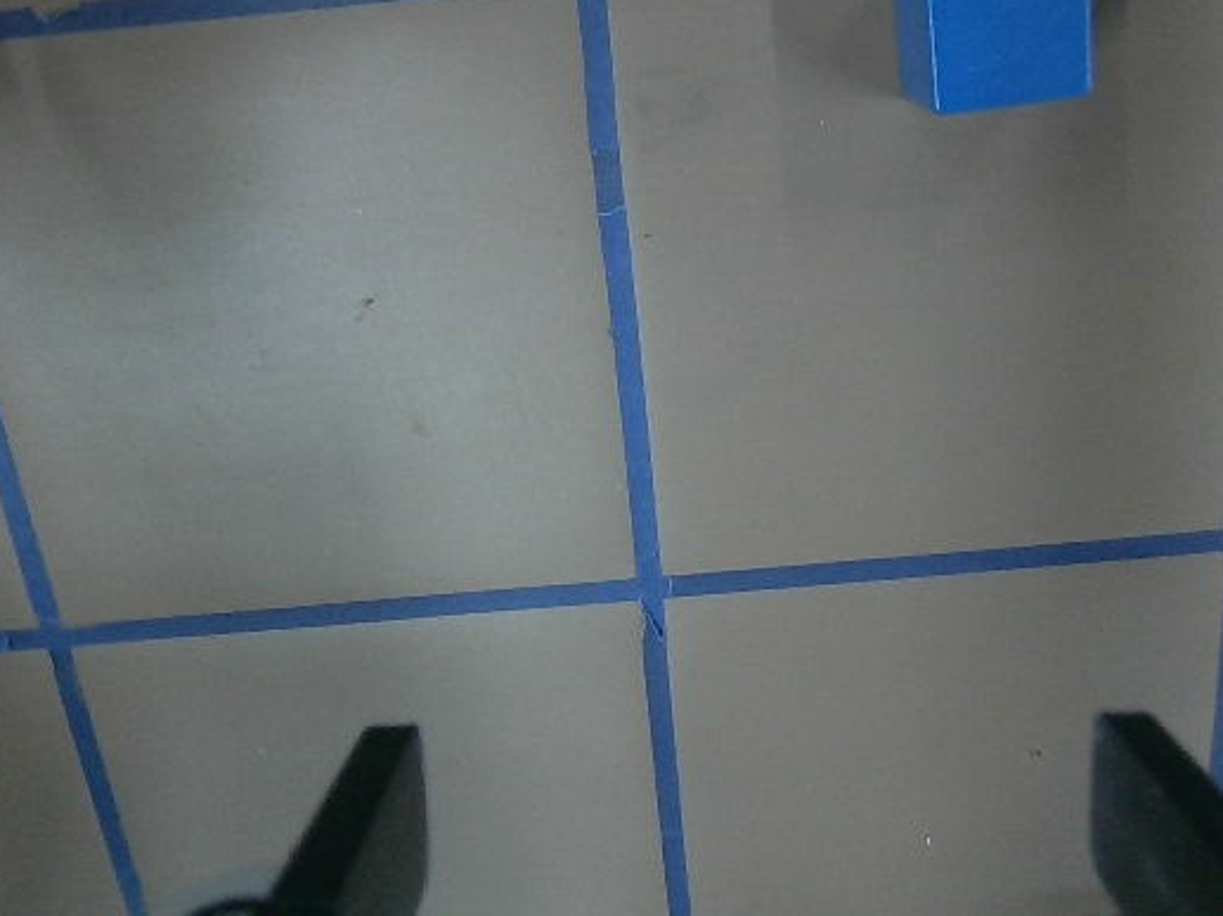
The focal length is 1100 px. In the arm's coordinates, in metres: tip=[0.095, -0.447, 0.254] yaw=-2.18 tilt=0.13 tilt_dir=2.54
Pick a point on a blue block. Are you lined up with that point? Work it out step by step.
Blue block: pixel (992, 15)
Where the gripper would land: (700, 336)
Error right in the image ≈ 0.088 m
Error up in the image ≈ 0.110 m
Image right, in the arm's axes = (cos(yaw), sin(yaw)) = (cos(-2.18), sin(-2.18)) = (-0.572, -0.820)
Image up, in the arm's axes = (-sin(yaw), cos(yaw)) = (0.820, -0.572)
Move = error right × image right + error up × image up = 0.088 × (-0.572, -0.820) + 0.110 × (0.820, -0.572) = (0.040, -0.135) m
New position = tip + move = (0.095, -0.447) + (0.040, -0.135) = (0.135, -0.582) m
Distance to move = √(0.040² + (-0.135)²) = 0.141 m
Lined up (within 0.02 m)? 0.141 ≥ 0.02, so no
